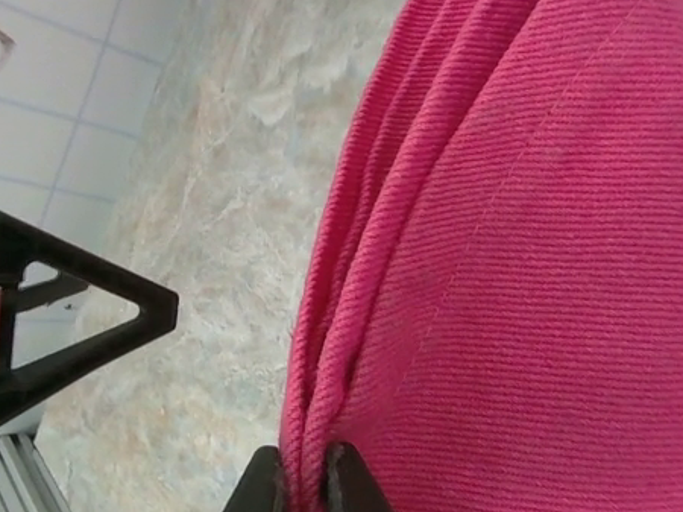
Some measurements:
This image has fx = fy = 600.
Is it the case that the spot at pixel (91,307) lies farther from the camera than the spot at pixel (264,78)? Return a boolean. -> true
